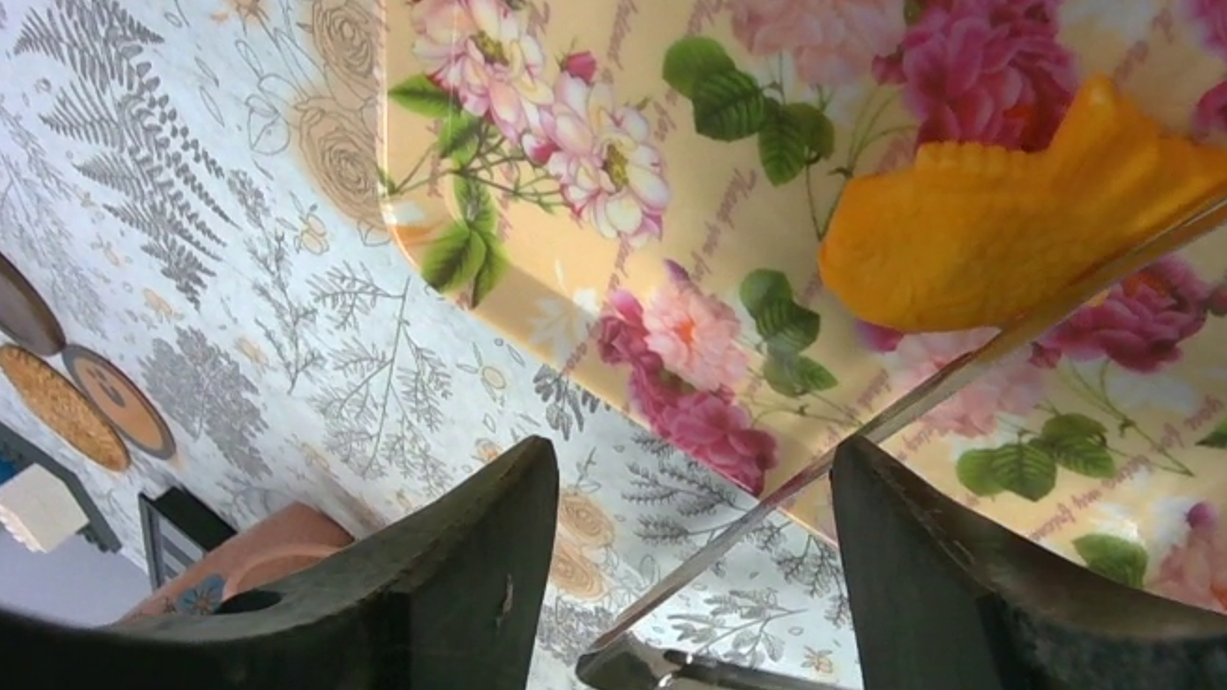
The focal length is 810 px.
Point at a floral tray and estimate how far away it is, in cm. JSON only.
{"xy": [666, 60], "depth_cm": 15.8}
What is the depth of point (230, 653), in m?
0.049
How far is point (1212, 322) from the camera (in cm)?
13.8
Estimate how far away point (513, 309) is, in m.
0.217
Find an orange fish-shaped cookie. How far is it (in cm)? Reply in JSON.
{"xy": [964, 234], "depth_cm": 13.6}
